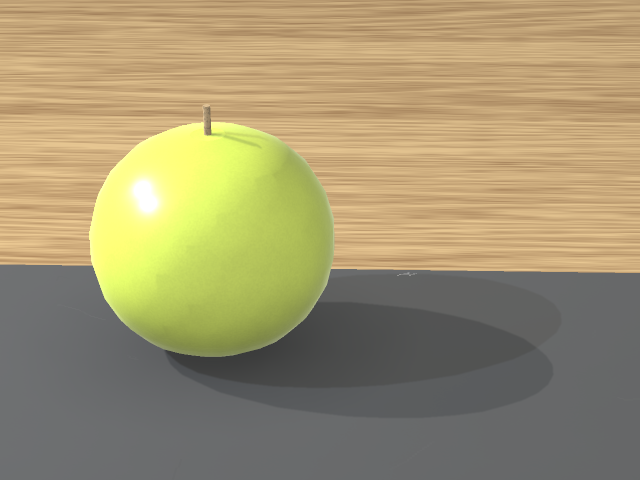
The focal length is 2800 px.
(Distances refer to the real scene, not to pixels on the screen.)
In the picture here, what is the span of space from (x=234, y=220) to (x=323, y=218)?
3.8 centimetres

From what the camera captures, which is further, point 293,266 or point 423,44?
point 423,44

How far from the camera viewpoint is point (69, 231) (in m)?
3.10

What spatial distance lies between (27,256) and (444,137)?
567mm

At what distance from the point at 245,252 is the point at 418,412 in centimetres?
7.6

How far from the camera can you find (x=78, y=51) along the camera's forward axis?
11.964ft

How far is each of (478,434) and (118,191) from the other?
0.14 meters

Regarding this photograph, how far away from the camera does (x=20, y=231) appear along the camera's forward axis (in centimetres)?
310.5

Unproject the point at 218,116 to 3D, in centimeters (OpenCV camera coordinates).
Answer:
(-12.4, -15.1, 341.5)

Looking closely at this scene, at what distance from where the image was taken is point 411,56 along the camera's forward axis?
11.790 feet

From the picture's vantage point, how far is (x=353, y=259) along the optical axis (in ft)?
9.87

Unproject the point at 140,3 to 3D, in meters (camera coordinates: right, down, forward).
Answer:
(-0.245, -0.323, 3.819)

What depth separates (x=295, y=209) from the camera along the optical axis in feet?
2.99

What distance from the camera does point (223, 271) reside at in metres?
0.90

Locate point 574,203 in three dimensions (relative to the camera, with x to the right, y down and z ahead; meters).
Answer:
(0.285, -0.041, 3.134)

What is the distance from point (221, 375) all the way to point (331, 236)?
0.194ft

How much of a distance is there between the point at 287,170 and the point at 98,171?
2.36 m

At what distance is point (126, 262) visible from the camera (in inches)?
35.80

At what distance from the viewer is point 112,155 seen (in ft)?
10.85

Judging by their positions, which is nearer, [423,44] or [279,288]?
[279,288]
